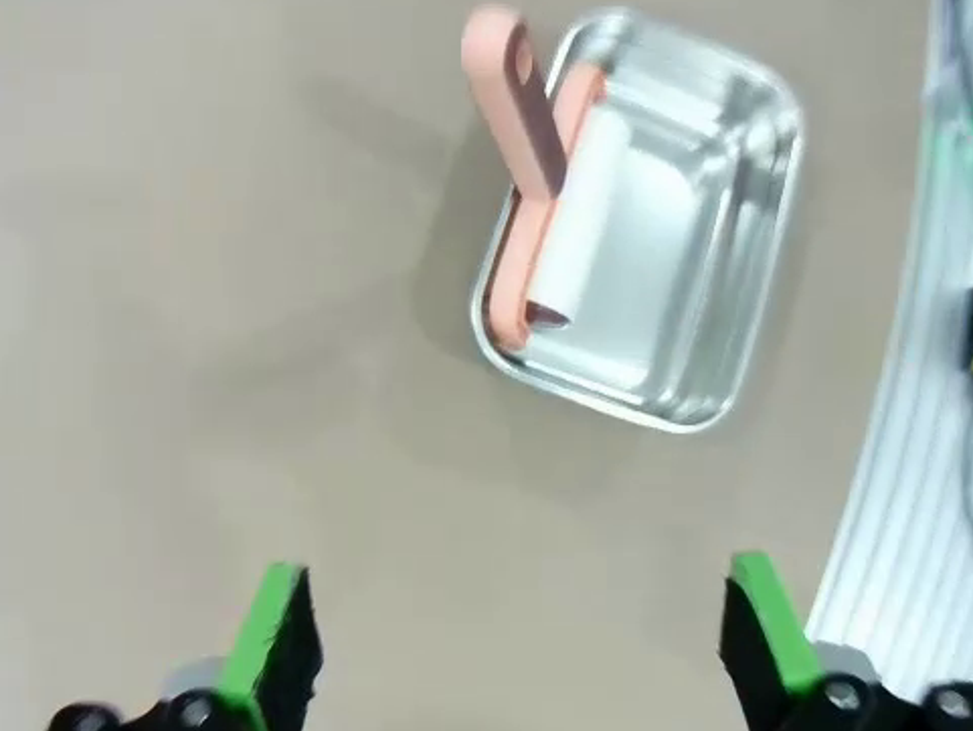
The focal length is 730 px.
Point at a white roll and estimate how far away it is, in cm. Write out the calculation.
Position in the image: (575, 235)
Endpoints: (545, 325), (612, 113)
Span in the image = sqrt((612 - 545)**2 + (325 - 113)**2) = 222 px
Real span ~ 10.5 cm
Distance from the camera = focal length * real span / span in the image = 730 * 10.5 / 222 = 34.5 cm
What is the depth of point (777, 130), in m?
0.346
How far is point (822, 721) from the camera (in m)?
0.089
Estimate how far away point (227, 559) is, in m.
0.338
